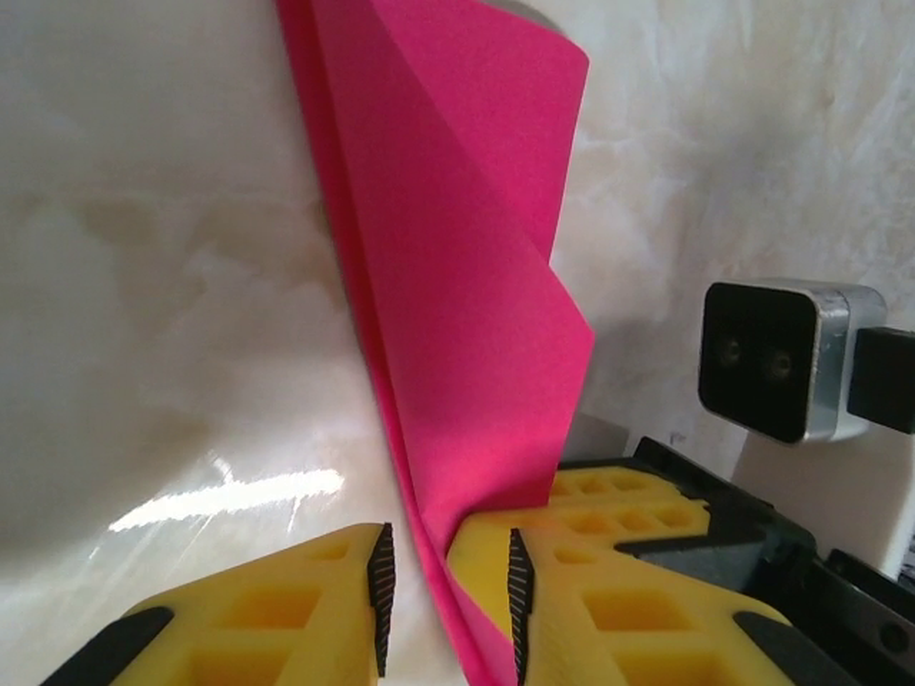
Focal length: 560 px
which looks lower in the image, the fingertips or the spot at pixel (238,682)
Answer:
The spot at pixel (238,682)
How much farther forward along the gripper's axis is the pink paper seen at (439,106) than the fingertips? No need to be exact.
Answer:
Roughly 2 in
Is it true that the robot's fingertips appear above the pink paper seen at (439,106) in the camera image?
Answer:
No
